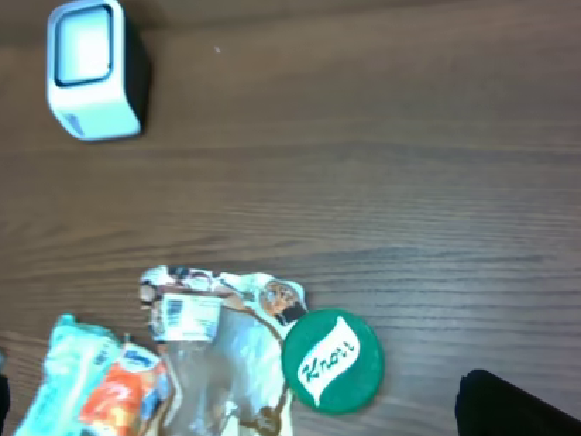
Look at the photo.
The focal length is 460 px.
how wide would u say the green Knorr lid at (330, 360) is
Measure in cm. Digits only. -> 6.4
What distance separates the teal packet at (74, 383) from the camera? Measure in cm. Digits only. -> 40.4
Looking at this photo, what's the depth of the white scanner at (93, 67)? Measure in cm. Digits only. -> 45.9
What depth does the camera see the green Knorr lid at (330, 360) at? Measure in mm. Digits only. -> 290
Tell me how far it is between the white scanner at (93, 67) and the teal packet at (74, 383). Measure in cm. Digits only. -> 30.4
